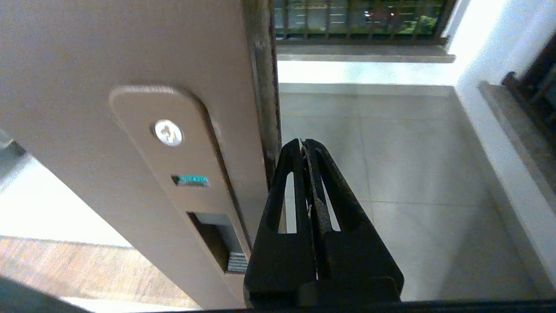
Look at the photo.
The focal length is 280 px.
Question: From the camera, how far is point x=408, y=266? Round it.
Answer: 1.1 meters

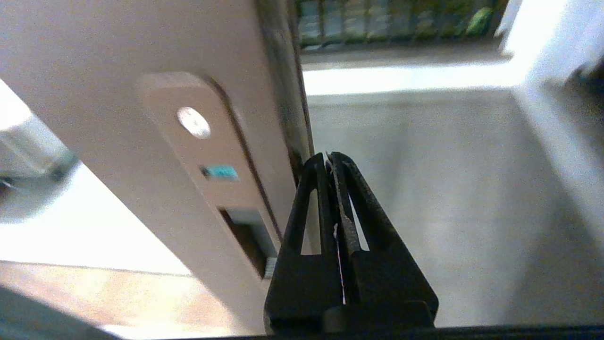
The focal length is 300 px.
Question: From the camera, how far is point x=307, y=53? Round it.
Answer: 1.8 meters

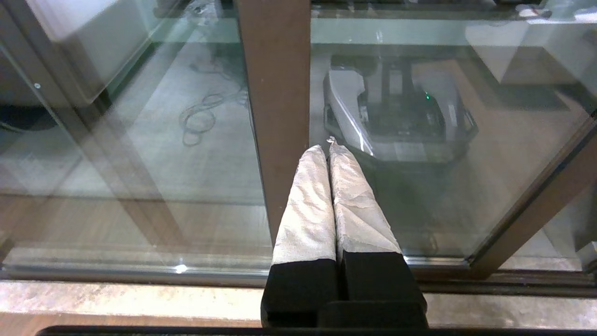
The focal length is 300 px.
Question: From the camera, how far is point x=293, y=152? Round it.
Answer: 0.3 meters

